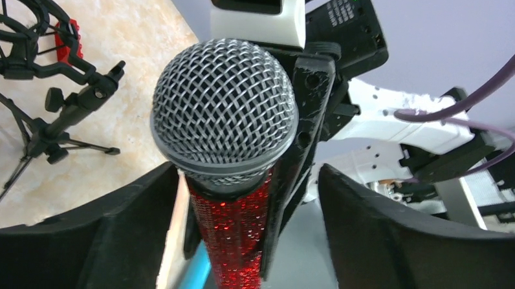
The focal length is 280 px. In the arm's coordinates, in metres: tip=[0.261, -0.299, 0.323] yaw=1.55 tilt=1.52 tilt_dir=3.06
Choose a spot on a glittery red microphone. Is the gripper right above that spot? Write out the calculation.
Glittery red microphone: at (224, 114)
Going straight down, the gripper lands at: (41, 253)
Error right in the image: about -0.057 m (measured parallel to the ground, though from here the point appears right of the landing spot)
Error up in the image: about -0.020 m (measured parallel to the ground, though from here the point appears above the landing spot)
Image right, in the arm's axes = (cos(yaw), sin(yaw)) = (cos(1.55), sin(1.55)) = (0.021, 1.000)
Image up, in the arm's axes = (-sin(yaw), cos(yaw)) = (-1.000, 0.021)
Move = error right * image right + error up * image up = -0.057 * (0.021, 1.000) + (-0.020) * (-1.000, 0.021) = (0.019, -0.057) m
New position = tip + move = (0.261, -0.299) + (0.019, -0.057) = (0.280, -0.356) m
Distance to move = sqrt(0.019^2 + (-0.057)^2) = 0.060 m
Lined up (within 0.02 m)? 0.060 >= 0.02, so no
